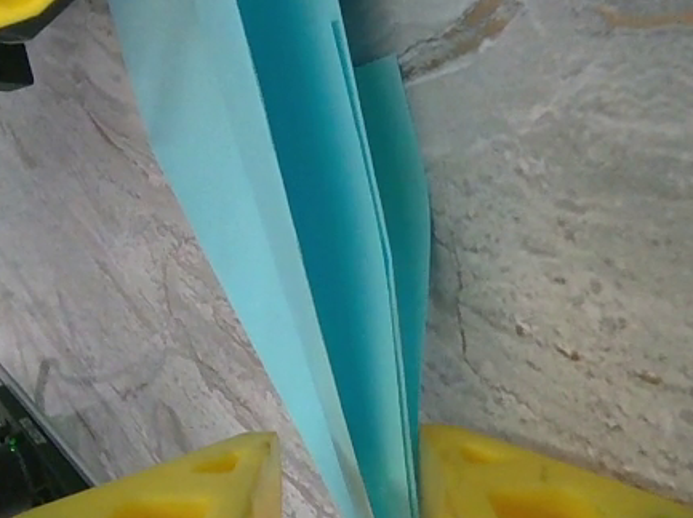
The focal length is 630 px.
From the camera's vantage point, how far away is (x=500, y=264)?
9.1 centimetres

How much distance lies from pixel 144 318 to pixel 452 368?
13.4cm

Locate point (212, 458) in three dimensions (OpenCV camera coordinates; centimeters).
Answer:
(-1.7, 2.6, 8.3)

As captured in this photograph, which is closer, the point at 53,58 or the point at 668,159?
the point at 668,159

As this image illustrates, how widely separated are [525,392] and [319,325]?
3.3 centimetres

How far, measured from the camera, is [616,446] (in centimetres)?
8.6

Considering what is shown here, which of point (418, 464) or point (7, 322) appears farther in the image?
point (7, 322)

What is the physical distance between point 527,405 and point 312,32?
0.066m

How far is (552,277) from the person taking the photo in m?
0.085

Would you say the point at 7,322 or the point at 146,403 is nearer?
the point at 146,403

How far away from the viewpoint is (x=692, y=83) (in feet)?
0.212

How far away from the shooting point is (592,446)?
3.49 inches

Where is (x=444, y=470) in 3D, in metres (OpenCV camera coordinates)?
(0.012, 0.026, 0.078)

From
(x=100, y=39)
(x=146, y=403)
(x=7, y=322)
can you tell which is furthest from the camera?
(x=7, y=322)

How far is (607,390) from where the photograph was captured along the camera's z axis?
0.084m

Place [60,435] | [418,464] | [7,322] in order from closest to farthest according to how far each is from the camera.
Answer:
[418,464] → [60,435] → [7,322]

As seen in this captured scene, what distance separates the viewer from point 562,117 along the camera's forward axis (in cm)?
7.7

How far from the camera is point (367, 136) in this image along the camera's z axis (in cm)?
9.6

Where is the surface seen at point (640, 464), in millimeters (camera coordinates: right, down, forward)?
(39, 27, 84)

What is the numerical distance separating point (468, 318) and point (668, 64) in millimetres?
48

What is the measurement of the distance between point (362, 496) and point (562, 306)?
0.044m

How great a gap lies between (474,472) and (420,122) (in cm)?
5.0

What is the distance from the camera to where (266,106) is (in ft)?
0.327
